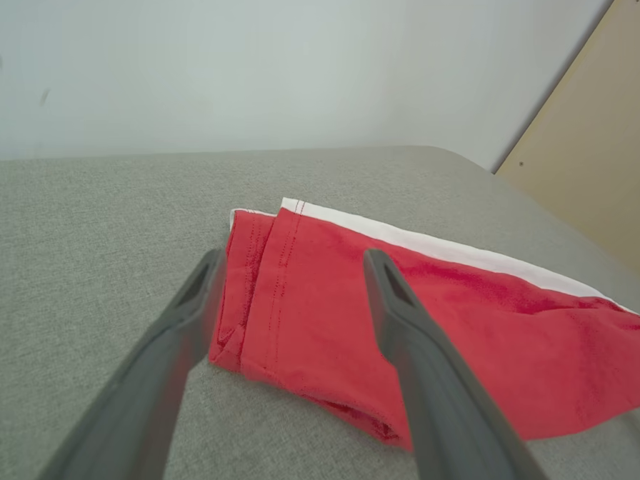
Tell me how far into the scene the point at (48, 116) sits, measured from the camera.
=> Depth: 33.6 cm.
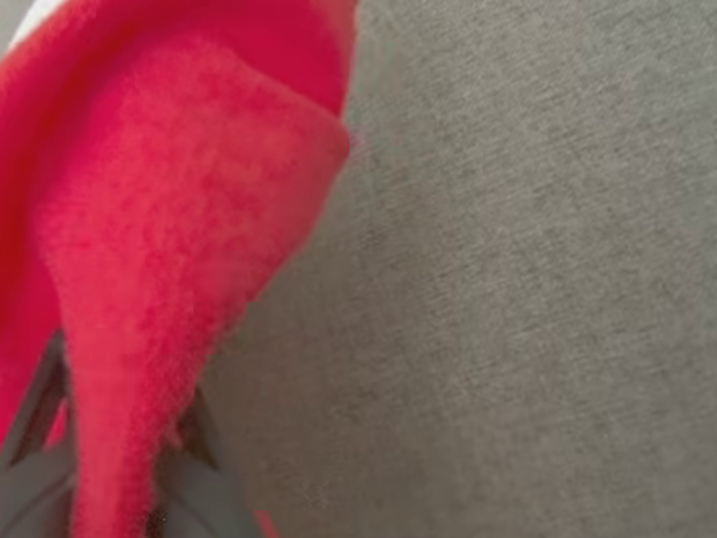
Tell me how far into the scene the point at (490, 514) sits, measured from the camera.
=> Depth: 12.6 cm.
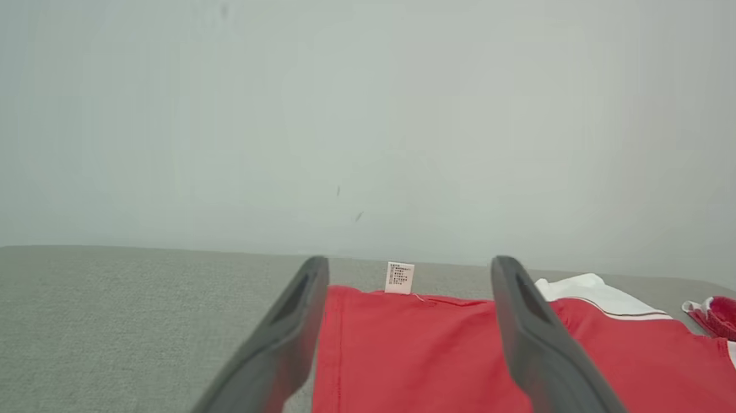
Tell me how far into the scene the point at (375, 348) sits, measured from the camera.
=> Depth: 31.1 cm.
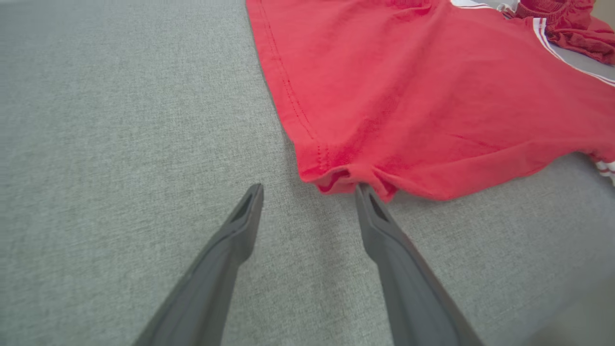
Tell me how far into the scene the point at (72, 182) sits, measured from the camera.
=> Depth: 11.7 cm.
